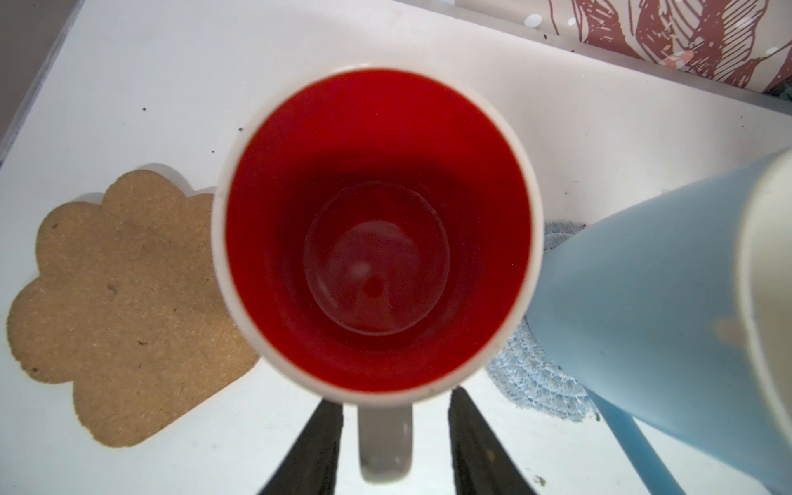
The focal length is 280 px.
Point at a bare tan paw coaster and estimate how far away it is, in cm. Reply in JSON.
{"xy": [124, 300], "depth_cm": 14.1}
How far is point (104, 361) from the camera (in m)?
0.14
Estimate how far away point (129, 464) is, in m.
0.14
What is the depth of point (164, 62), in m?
0.17
